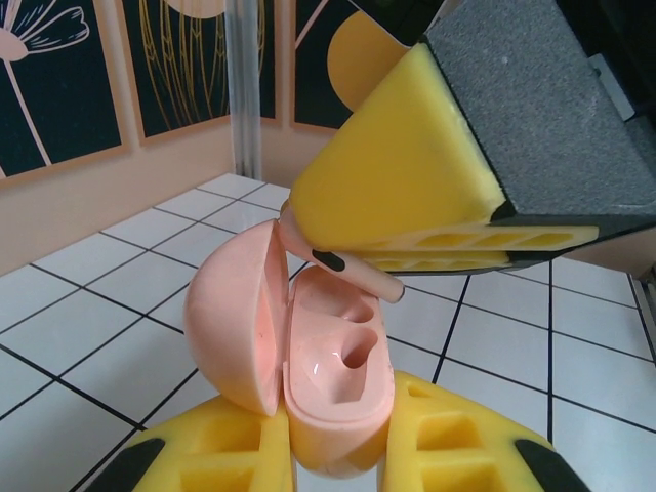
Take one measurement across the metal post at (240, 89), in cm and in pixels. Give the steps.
Physical span ≈ 5.6 cm
Edges: (228, 90), (258, 89)
Span in pixels = √((258 - 228)² + (90 - 89)²) = 30 px
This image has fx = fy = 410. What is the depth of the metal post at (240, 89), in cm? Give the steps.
Distance = focal length · physical span / span in pixels = 410 · 5.6 / 30 = 76.5 cm
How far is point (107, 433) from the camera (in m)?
0.315
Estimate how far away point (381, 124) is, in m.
0.073
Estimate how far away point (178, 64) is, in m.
0.638
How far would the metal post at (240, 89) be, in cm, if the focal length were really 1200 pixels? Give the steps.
Distance = focal length · physical span / span in pixels = 1200 · 5.6 / 30 = 224.0 cm
